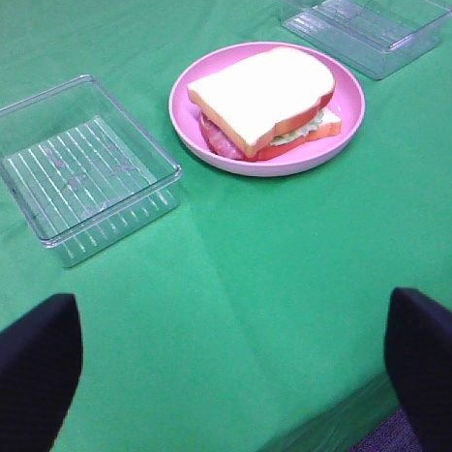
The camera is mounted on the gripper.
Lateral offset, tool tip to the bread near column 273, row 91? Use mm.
49 millimetres to the right

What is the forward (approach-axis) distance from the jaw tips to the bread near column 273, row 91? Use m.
0.396 metres

